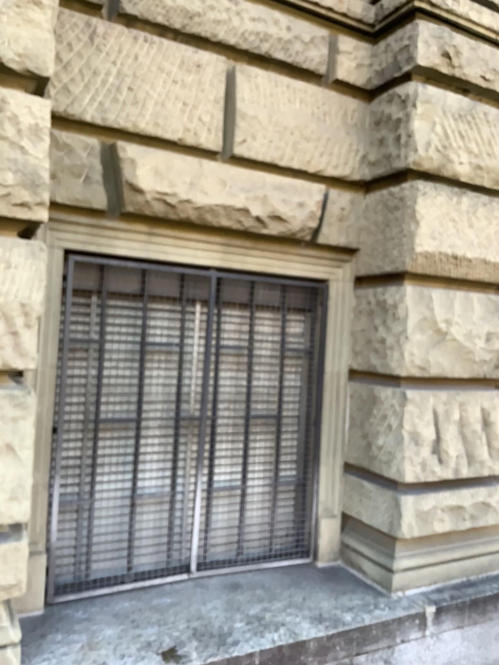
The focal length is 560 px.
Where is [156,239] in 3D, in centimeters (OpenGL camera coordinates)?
(-43, 40, -260)

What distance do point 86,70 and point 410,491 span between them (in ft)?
7.94

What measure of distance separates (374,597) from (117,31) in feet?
9.19

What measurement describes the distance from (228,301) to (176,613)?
4.81ft

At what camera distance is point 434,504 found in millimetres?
2793

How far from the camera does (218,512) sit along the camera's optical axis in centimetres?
297

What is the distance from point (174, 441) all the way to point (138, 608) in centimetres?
77

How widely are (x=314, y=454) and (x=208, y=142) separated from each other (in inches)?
70.0

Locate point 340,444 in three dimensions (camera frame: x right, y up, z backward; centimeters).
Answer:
(51, -65, -308)

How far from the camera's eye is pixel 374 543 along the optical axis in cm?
282

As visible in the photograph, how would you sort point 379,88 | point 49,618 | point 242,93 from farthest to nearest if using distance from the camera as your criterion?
1. point 379,88
2. point 242,93
3. point 49,618

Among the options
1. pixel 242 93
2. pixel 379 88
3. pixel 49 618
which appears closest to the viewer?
pixel 49 618

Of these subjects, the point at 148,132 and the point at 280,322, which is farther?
the point at 280,322

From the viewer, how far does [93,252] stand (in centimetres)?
248

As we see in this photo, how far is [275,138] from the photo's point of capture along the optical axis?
9.19 ft

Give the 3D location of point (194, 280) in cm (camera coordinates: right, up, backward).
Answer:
(-27, 22, -282)

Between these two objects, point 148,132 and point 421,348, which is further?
point 421,348

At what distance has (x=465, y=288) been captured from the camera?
286 centimetres

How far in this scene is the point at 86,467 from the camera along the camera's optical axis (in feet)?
8.46

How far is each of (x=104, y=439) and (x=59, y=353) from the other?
18.4 inches

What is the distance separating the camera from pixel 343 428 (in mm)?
3076

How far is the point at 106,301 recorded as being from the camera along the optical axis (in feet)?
8.62

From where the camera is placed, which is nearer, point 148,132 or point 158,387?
point 148,132
